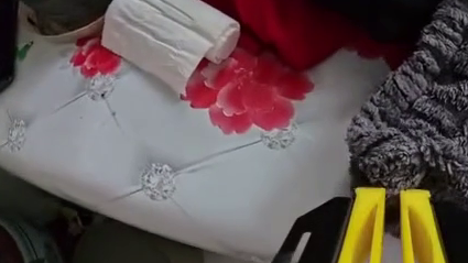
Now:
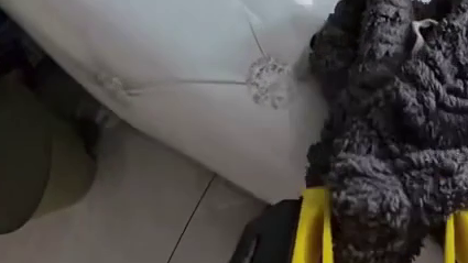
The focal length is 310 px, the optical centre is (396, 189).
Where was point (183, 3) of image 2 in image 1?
[279, 202]
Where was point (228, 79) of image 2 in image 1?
hidden
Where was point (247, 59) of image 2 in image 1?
hidden
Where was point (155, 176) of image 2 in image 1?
hidden
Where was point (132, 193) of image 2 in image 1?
out of view
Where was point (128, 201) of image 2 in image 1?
out of view
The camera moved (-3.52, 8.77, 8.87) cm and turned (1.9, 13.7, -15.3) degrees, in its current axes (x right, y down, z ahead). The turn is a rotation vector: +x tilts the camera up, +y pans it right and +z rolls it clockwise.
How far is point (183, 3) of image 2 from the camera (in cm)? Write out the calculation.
Match in image 1: (279, 202)
Lens distortion: too large to triangulate
Depth: about 13.0 cm
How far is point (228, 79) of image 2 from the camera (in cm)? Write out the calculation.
Match in image 1: hidden, so can't triangulate
Depth: about 15.1 cm
